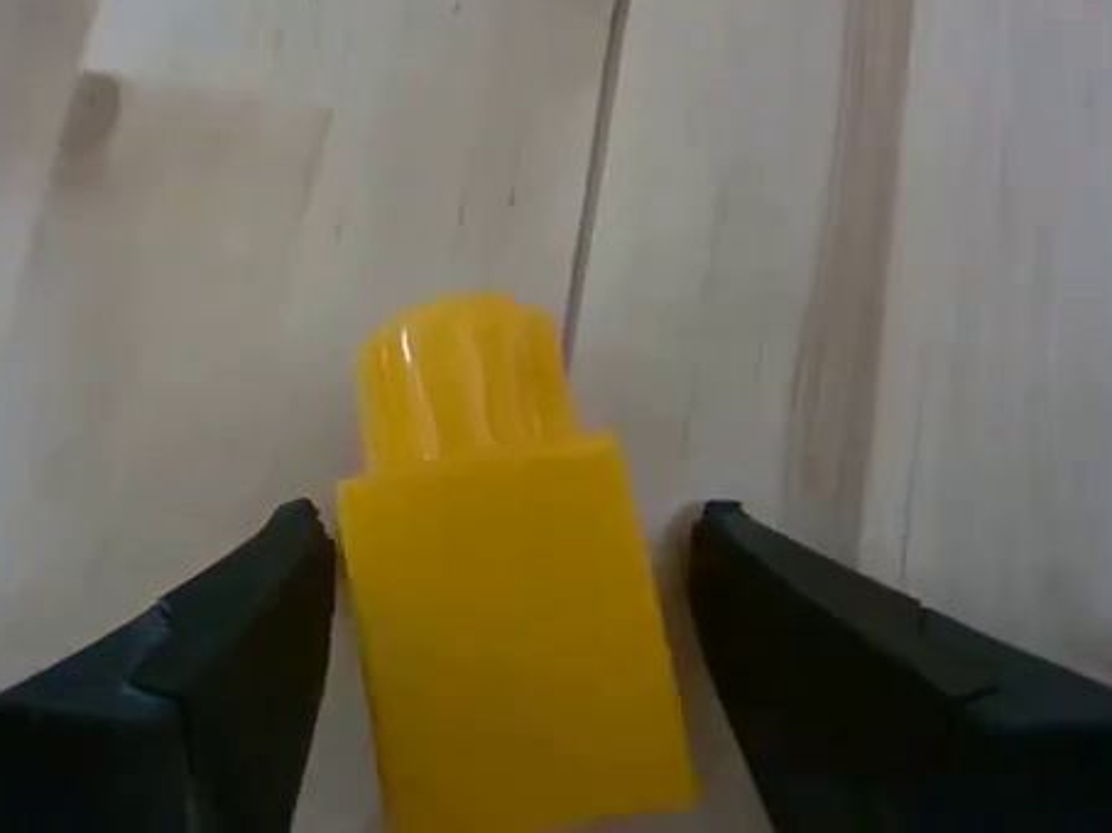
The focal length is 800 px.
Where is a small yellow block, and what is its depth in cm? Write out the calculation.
Location: (495, 594)
Edge pixels: (345, 591), (642, 539)
Size in the image = √((642 - 345)² + (591 - 539)²) = 302 px
True size ≈ 3.0 cm
Distance = focal length · true size / size in the image = 800 · 3.0 / 302 = 7.9 cm
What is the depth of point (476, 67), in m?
0.12
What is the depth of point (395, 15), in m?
0.13
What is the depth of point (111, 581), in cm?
11.4
